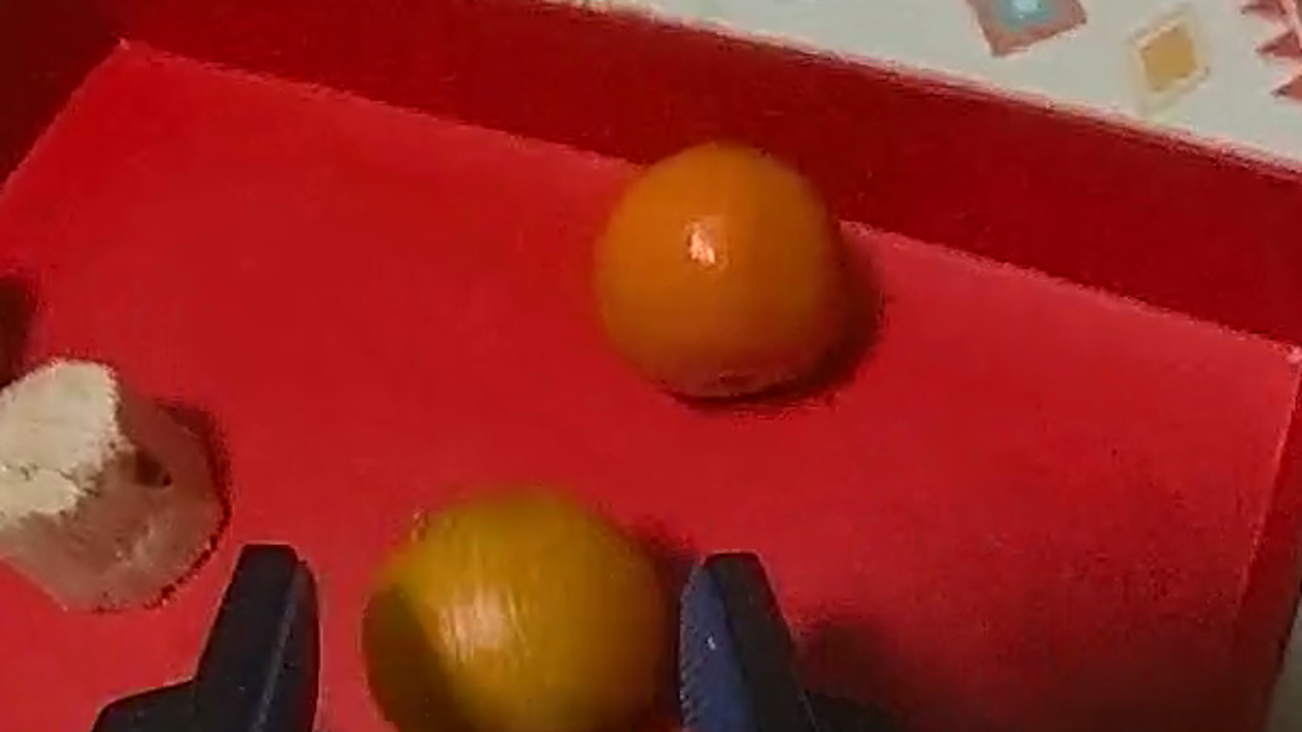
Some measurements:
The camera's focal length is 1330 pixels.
> how wide would u say the orange at [717, 268] is
Report lengths in centimetres. Answer in JSON.
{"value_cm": 3.0}
> Out of the orange at [717, 268] and the red tray, which one is the farther away? Answer in JSON.
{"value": "red tray"}
